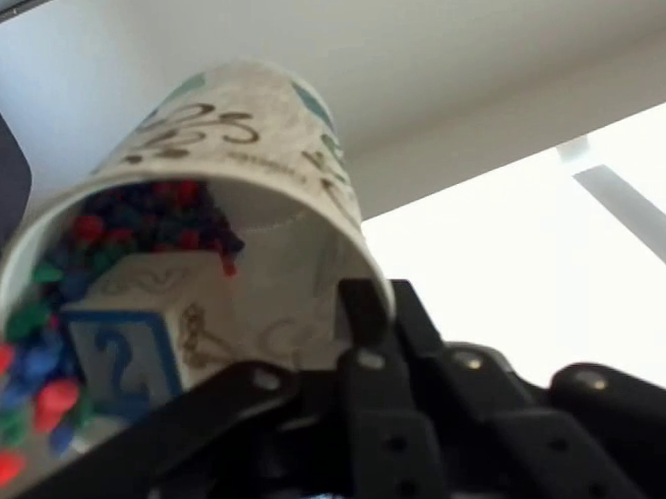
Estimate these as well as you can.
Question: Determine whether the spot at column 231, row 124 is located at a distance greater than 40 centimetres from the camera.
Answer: No.

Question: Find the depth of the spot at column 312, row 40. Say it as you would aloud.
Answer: One hundred sixty-six centimetres.

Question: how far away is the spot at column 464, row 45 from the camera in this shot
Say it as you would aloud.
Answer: One hundred seventy-five centimetres.

